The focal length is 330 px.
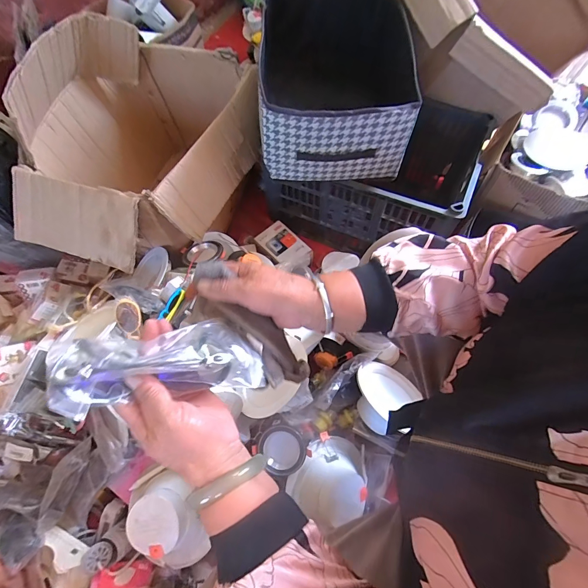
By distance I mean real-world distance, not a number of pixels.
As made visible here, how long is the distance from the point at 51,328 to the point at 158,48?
75.6 centimetres

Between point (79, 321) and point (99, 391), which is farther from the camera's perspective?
point (79, 321)

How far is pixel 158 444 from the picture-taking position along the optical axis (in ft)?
0.870

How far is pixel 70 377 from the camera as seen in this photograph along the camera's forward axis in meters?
0.254

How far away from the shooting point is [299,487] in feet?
2.093

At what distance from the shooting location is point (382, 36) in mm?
835

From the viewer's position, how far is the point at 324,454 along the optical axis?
2.193ft

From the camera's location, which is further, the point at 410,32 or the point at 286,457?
the point at 410,32

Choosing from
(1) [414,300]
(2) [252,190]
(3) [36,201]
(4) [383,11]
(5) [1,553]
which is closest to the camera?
(1) [414,300]

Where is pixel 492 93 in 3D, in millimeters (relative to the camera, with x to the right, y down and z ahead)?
(460, -464, 775)

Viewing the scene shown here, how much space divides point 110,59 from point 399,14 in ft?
2.370

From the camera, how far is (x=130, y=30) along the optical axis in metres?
0.806

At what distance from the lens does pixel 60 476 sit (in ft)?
1.940

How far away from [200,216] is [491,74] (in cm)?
72.3

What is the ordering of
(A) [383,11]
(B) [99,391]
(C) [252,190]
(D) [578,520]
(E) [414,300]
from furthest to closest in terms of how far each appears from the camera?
(C) [252,190], (A) [383,11], (E) [414,300], (B) [99,391], (D) [578,520]

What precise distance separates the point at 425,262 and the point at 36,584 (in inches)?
33.84

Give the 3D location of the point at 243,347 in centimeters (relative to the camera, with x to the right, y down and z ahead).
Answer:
(-5.1, 5.4, 33.9)

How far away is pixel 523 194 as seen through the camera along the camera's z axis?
76.9 centimetres

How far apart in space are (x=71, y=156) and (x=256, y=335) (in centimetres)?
85.3

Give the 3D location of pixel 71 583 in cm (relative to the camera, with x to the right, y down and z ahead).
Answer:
(-40.1, 52.1, 60.2)

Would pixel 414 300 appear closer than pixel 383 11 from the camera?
Yes

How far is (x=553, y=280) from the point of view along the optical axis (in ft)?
0.833

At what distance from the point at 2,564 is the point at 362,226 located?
0.980 metres
